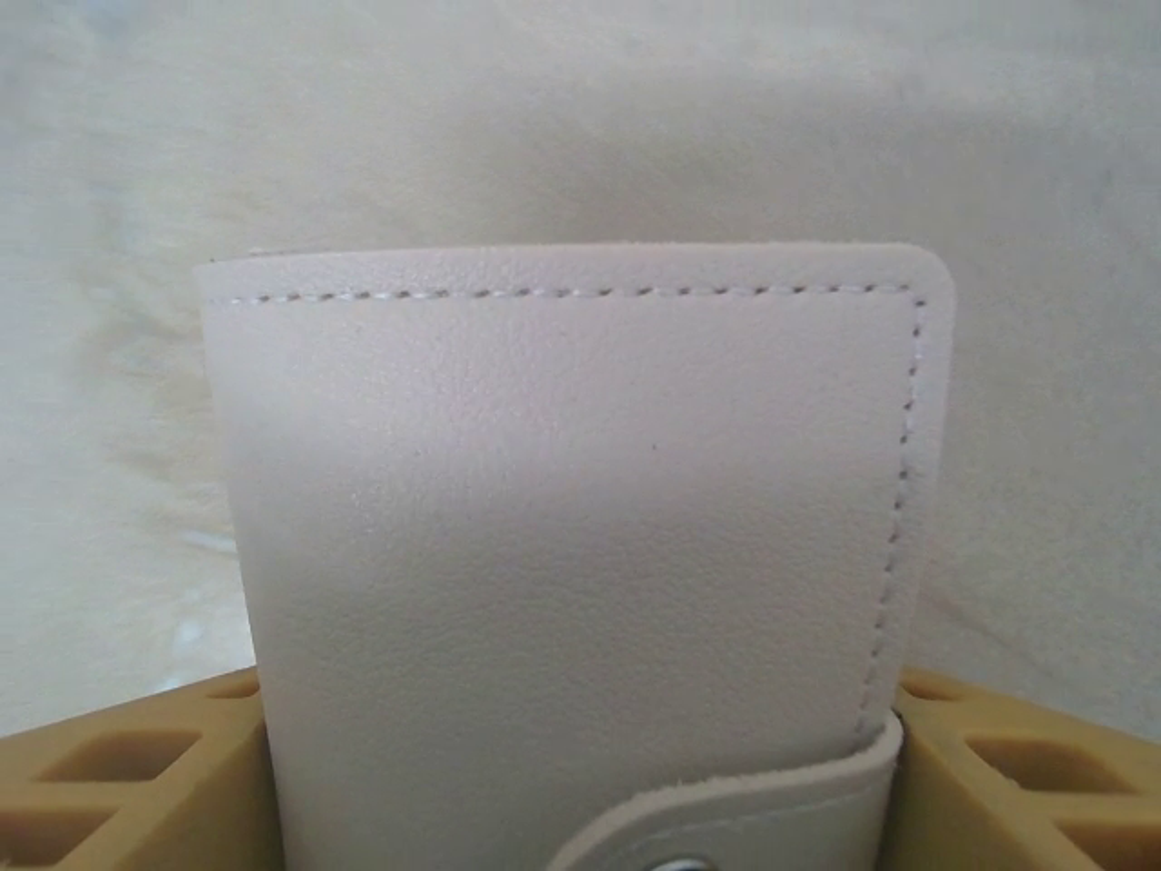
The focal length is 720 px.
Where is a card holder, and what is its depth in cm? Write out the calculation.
Position in the image: (581, 545)
Edge pixels: (240, 557), (918, 557)
Span in pixels = 918 - 240 = 678 px
Actual span ~ 5.8 cm
Distance = focal length * actual span / span in pixels = 720 * 5.8 / 678 = 6.2 cm
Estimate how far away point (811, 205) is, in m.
0.107
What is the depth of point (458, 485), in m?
0.056
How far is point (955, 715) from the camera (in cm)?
7.3
